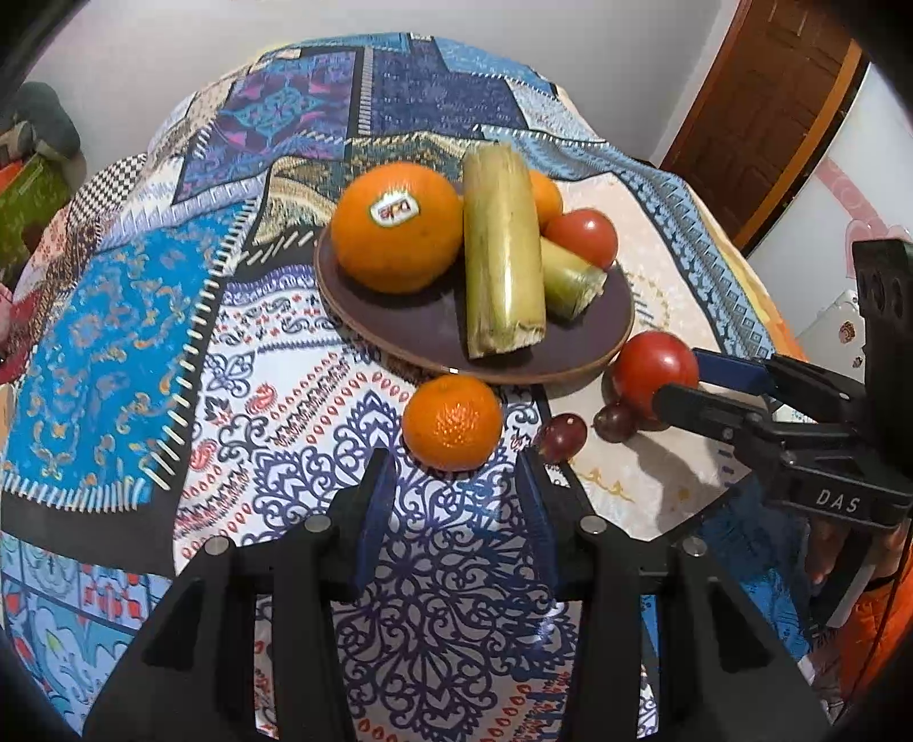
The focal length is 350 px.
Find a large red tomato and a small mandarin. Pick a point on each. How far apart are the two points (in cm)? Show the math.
Large red tomato: at (654, 374), depth ≈ 14.5 cm
Small mandarin: at (452, 423), depth ≈ 11.9 cm
Gap across the image ≈ 9.4 cm
Depth gap = 14.5 - 11.9 = 2.6 cm
Total distance = √(gap across the image² + depth gap²) = √(9.4² + 2.6²) = 9.8 cm
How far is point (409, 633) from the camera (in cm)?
9.4
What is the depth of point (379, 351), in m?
0.16
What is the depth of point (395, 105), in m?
0.33
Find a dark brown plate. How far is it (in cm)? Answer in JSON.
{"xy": [411, 337], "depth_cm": 15.7}
